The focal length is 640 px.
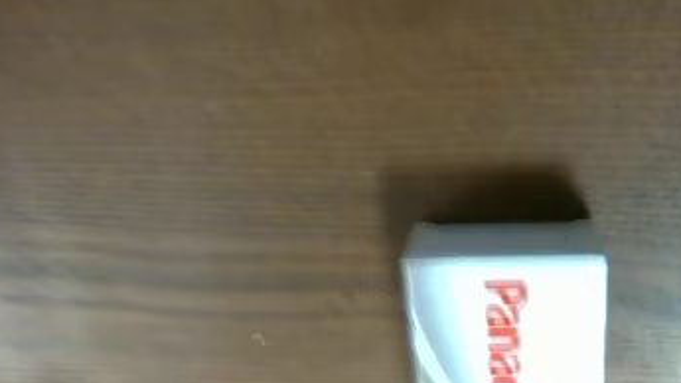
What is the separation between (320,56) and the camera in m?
0.175

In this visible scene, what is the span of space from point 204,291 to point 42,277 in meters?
0.055

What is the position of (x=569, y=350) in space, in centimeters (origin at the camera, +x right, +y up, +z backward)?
(5.9, -4.1, -15.7)

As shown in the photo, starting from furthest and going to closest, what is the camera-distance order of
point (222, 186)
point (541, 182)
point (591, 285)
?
point (222, 186) > point (541, 182) > point (591, 285)

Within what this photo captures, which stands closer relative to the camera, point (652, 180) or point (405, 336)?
point (652, 180)

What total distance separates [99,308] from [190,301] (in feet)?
0.106

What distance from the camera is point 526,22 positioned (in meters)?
0.158

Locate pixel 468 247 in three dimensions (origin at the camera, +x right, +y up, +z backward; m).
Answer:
(0.033, -0.015, -0.163)

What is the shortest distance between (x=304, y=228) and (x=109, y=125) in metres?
0.063

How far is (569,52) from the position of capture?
0.516ft

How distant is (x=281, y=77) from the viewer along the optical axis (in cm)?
18.0

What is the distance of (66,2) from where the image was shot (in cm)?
18.9

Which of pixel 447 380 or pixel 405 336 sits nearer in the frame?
pixel 447 380

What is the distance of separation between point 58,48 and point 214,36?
0.046m

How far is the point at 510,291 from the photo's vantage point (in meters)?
0.156

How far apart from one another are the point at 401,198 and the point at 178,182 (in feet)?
0.219

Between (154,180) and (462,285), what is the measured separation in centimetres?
9.9

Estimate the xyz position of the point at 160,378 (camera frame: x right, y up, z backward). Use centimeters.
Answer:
(-5.9, -6.3, -22.8)

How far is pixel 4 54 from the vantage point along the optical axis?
200mm

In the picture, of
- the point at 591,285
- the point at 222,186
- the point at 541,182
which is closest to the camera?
the point at 591,285

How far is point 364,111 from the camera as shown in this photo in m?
0.177

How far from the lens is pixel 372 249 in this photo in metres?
0.191

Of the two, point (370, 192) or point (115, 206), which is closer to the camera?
point (370, 192)
